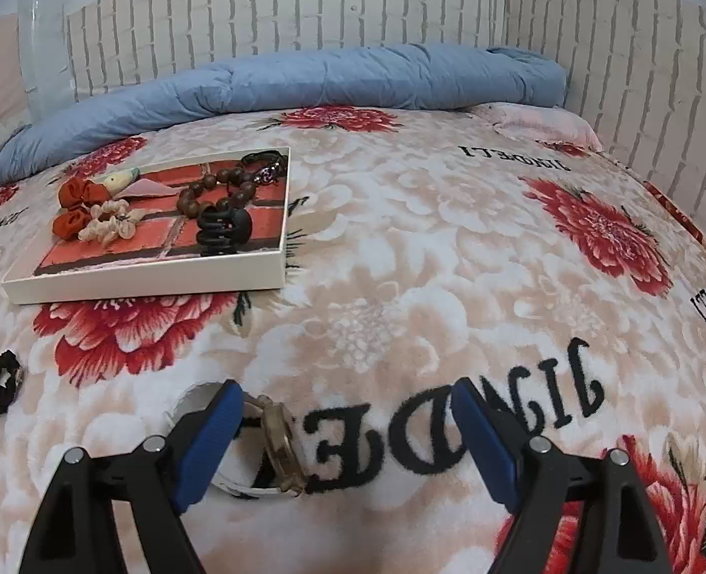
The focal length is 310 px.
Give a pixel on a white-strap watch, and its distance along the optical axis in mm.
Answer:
(272, 444), 117 mm

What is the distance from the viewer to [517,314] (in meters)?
0.214

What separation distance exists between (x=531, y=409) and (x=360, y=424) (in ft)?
0.345

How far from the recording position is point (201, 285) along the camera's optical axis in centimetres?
21.6

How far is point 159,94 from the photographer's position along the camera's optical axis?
0.585 m

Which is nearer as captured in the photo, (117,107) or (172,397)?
(172,397)

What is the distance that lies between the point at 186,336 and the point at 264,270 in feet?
0.242

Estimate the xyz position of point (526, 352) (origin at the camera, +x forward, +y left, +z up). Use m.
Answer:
(0.188, -0.120, -0.044)

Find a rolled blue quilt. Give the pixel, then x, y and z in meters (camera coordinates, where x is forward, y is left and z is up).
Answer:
(269,86), at (0.638, 0.203, 0.502)

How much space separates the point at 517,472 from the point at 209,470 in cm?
8.7

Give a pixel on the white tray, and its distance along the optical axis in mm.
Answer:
(153,275), 200 mm

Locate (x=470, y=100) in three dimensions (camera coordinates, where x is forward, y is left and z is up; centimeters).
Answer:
(70.4, -32.5, 51.5)

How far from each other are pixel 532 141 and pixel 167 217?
805 mm

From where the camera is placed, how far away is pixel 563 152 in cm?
61.7

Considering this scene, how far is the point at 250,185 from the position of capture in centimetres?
31.9

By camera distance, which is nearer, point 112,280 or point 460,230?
point 112,280

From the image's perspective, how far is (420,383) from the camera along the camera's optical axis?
0.173m

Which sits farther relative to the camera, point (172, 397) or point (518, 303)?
point (518, 303)

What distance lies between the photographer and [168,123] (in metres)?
0.634

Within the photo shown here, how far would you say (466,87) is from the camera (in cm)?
67.3
